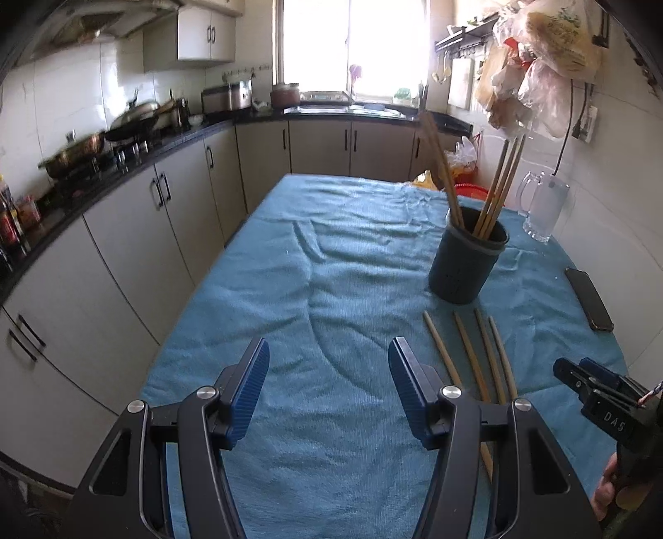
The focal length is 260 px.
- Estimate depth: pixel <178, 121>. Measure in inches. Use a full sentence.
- The camera sees pixel <178, 121> at a depth of 49.5 inches.
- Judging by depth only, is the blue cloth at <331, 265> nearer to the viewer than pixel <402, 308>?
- no
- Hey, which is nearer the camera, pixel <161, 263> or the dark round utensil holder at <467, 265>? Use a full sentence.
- Of the two, pixel <161, 263> and the dark round utensil holder at <467, 265>, the one nearest the camera is the dark round utensil holder at <467, 265>.
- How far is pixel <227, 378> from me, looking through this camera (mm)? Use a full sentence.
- Pixel <227, 378> appears at a camera distance of 84 millimetres.
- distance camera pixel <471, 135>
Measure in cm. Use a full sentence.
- Measured from the camera, pixel <471, 135> is 114.4 centimetres away.
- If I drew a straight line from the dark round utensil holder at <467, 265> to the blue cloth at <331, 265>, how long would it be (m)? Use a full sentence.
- distance from the dark round utensil holder at <467, 265> to the blue cloth at <331, 265> is roughly 0.175 metres
